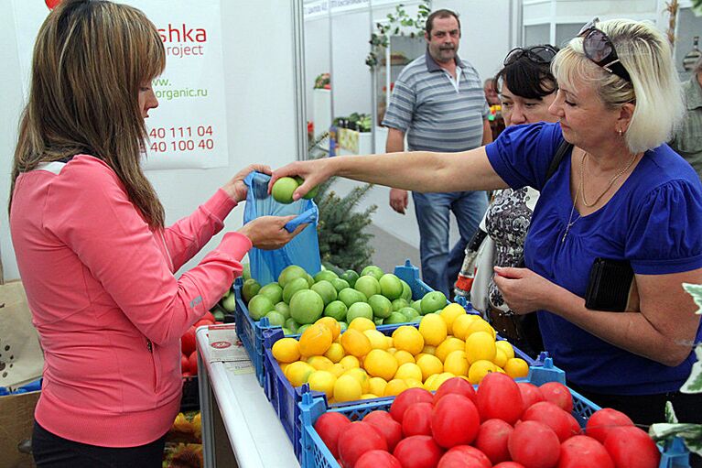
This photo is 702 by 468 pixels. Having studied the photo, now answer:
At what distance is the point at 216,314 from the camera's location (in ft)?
9.73

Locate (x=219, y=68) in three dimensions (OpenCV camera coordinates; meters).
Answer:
(-0.60, -0.76, 3.27)

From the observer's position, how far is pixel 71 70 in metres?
1.49

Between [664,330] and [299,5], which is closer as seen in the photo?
[664,330]

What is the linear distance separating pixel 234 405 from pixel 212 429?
55 centimetres

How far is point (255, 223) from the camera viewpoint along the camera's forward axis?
6.08 feet

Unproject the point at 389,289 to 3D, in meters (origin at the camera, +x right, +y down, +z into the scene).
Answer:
(0.11, 0.16, 2.03)

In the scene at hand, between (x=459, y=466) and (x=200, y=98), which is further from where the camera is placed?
(x=200, y=98)

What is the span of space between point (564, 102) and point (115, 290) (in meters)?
1.10

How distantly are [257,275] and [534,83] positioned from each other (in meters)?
1.12

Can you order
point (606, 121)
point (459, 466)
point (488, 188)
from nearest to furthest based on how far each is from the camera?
point (459, 466) → point (606, 121) → point (488, 188)

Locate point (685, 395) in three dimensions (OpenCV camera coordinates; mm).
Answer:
(806, 388, 1716)

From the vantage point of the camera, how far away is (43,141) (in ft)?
4.98

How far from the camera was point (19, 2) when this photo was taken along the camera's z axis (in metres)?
2.98

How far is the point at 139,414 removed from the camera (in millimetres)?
1651

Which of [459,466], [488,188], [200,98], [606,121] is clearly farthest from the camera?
[200,98]

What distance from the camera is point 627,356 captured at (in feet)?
5.61

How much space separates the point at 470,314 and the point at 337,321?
1.13ft

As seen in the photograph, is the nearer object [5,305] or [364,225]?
[5,305]

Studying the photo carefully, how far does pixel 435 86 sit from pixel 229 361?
3229 mm

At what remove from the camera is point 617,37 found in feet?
5.16

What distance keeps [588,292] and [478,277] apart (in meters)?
0.98

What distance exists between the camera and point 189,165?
3287 mm
